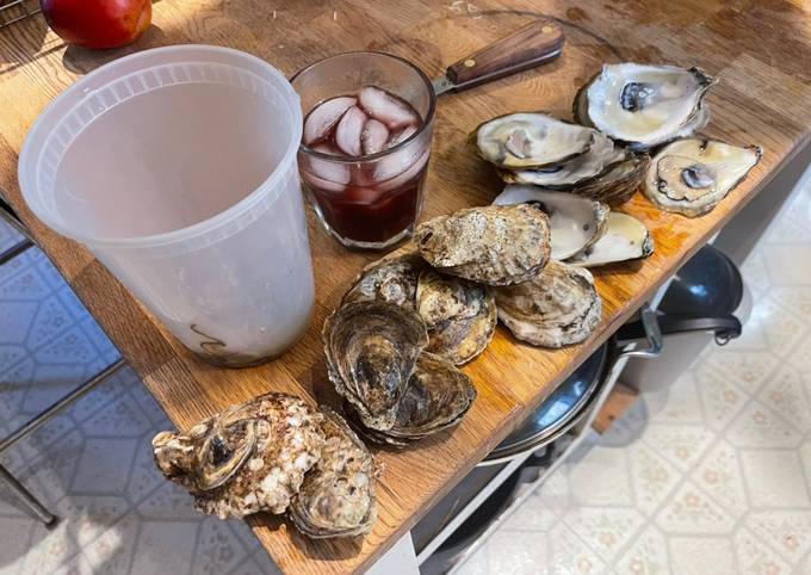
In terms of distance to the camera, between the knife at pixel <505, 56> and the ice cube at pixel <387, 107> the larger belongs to the knife.
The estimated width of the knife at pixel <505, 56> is 1 inch.
